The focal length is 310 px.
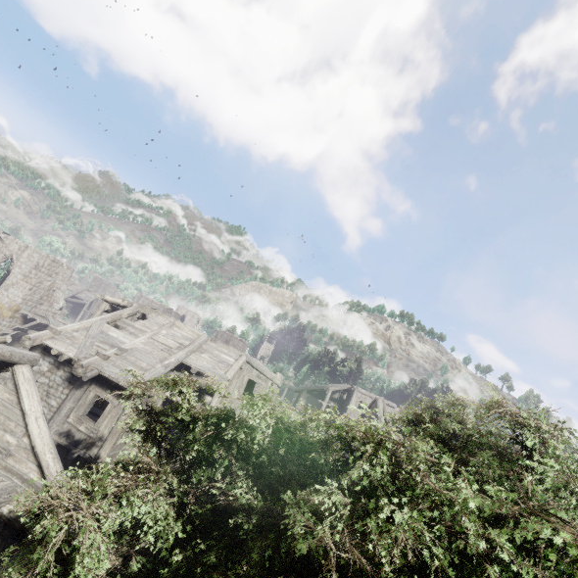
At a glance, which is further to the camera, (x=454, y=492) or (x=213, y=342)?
(x=213, y=342)

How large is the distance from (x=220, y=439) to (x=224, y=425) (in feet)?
2.76

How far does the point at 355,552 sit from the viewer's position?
3613 mm

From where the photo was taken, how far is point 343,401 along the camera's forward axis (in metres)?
37.7

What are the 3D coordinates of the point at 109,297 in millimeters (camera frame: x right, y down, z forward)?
(-10899, 532, 18785)

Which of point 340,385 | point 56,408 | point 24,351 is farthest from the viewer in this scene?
point 340,385

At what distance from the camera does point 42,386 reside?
490 inches

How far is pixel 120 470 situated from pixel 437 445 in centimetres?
581

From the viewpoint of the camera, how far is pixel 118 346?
45.7ft

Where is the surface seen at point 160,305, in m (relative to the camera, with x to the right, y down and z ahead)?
(-20.72, 2.66, 49.88)

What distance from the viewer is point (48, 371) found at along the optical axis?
12.7 m

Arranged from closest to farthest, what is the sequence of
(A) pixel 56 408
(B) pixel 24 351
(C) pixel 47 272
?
(B) pixel 24 351, (A) pixel 56 408, (C) pixel 47 272

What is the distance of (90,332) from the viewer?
14011 millimetres

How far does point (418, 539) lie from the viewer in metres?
3.86

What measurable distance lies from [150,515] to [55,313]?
3139 centimetres

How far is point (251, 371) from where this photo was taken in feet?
57.0

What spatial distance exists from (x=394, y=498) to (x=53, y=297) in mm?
36698

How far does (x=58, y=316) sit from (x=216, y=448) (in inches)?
1254

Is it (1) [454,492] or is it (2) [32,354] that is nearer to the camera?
(1) [454,492]

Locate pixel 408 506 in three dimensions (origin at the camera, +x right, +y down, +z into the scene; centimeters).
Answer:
(153, 282, 410)

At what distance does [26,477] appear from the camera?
8422 mm

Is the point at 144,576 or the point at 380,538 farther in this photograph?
the point at 144,576

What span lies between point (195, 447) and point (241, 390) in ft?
37.8
